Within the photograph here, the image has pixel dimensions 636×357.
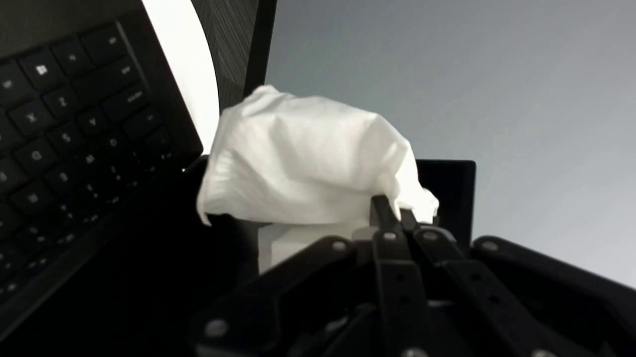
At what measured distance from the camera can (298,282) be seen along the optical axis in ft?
0.331

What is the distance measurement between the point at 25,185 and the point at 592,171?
150.7 cm

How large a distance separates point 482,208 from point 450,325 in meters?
1.412

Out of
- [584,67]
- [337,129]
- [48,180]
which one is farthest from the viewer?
[584,67]

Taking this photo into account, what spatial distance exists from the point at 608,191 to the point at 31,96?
1.541m

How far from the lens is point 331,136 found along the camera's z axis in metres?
0.165

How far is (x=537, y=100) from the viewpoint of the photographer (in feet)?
4.154

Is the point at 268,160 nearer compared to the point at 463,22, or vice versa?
the point at 268,160

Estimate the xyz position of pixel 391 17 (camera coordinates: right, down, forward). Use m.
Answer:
(0.272, -0.627, 1.400)

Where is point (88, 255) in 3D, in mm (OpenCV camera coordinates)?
(-145, 47, 228)

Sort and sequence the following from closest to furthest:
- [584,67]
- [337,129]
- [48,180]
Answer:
[337,129]
[48,180]
[584,67]

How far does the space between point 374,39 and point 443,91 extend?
0.339m

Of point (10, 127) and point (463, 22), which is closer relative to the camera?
point (10, 127)

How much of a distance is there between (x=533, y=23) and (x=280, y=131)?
4.614ft

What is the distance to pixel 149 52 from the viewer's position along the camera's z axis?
0.843 ft

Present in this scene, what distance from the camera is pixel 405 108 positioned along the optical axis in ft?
4.676

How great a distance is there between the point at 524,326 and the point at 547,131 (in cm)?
141.9

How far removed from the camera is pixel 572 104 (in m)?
1.236

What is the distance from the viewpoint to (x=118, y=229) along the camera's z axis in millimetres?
246

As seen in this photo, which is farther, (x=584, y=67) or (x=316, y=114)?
(x=584, y=67)

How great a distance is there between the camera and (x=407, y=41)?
1392 mm

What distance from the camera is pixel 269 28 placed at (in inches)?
62.11

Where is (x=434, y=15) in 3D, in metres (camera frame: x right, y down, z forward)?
(0.418, -0.611, 1.349)
